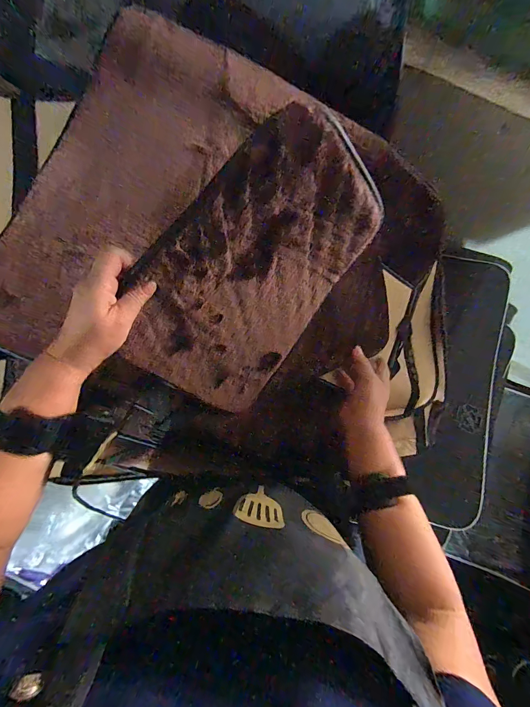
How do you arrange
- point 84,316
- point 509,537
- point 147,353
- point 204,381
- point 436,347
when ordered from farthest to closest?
point 509,537
point 436,347
point 204,381
point 147,353
point 84,316

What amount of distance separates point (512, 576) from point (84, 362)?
4.502 ft

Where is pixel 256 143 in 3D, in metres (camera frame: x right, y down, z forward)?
(-0.007, -0.184, 0.276)

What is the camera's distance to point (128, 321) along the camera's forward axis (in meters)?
0.31

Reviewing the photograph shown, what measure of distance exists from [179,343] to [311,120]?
10.21 inches

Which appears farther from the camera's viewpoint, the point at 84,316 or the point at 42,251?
the point at 42,251

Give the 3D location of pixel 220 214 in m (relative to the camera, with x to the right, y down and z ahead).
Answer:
(-0.043, -0.134, 0.304)

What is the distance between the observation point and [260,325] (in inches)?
15.60

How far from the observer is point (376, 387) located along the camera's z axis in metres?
0.41

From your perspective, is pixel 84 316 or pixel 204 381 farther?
pixel 204 381

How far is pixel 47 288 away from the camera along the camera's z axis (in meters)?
0.39

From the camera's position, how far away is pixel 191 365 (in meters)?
0.40

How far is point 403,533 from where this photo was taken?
33.1 centimetres

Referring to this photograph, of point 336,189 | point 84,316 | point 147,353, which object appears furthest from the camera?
point 147,353

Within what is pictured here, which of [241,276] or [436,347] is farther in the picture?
[436,347]

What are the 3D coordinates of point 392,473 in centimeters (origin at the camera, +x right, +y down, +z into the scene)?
(14.7, 13.8, 36.2)

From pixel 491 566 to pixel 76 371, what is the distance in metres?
1.39

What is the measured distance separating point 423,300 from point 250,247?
400 mm

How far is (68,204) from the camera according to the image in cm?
37.7

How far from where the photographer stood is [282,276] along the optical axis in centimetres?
36.9

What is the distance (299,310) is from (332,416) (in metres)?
0.16

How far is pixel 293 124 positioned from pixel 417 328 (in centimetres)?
44.4

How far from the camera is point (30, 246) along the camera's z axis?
36.3 cm
